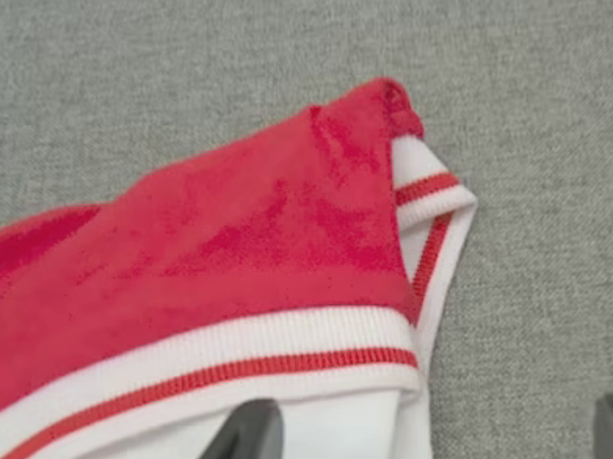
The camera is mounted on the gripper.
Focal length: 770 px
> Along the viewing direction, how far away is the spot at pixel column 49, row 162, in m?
around 0.206 metres
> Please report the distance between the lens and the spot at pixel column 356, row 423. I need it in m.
around 0.129 metres
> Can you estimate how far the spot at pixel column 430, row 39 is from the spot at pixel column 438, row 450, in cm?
around 10.7 centimetres
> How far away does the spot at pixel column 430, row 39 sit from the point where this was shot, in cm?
around 20.0 centimetres
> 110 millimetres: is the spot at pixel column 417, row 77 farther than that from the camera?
yes
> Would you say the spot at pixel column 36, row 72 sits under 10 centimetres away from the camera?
no
